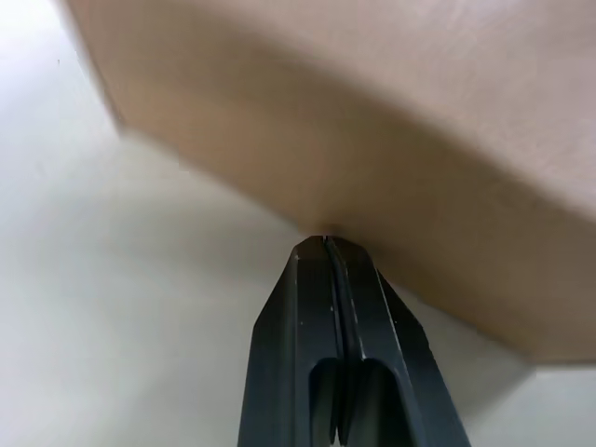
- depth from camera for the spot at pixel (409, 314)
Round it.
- About 7 centimetres.
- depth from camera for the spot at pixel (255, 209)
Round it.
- About 10 centimetres.
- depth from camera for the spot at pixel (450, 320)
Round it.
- About 10 centimetres.
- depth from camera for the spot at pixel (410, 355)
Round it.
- About 6 centimetres.
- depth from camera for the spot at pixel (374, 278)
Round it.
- About 7 centimetres.
